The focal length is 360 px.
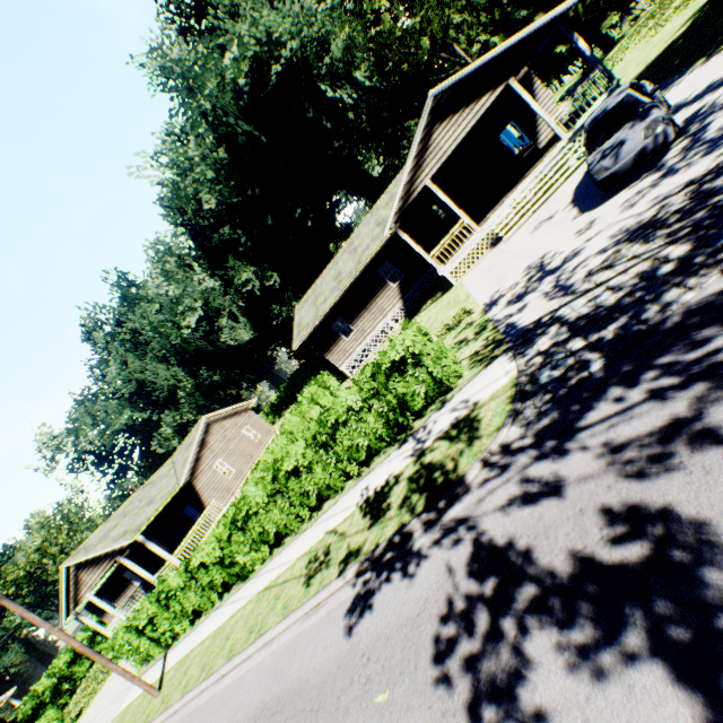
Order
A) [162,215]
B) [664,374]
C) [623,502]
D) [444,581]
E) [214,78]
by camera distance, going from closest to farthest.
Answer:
[623,502] < [664,374] < [444,581] < [214,78] < [162,215]

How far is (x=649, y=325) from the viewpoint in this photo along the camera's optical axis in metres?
5.50

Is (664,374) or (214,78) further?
(214,78)

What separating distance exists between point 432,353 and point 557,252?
492 cm

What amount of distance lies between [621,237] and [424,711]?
30.7 ft

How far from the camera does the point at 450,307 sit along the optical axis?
16.5 metres

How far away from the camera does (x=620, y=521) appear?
388 centimetres

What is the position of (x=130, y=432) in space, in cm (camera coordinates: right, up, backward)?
(-4993, -1526, -7812)

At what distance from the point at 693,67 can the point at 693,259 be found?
11.7 metres

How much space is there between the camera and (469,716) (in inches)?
150

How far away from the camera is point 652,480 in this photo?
12.8ft

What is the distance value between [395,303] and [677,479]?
21317 millimetres

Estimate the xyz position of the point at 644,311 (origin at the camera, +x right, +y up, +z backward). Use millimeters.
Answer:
(4526, 804, -5781)

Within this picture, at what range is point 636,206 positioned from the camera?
8508 mm

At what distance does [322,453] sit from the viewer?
36.7 feet

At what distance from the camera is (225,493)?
2631 cm

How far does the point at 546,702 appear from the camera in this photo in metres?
3.33

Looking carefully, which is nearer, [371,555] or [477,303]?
[371,555]

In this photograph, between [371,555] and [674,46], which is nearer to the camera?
[371,555]

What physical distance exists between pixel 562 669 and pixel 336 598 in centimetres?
524

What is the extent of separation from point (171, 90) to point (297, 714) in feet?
123

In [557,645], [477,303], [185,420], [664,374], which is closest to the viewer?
[557,645]

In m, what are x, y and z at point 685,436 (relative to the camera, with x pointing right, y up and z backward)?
(3.52, -0.82, -3.94)
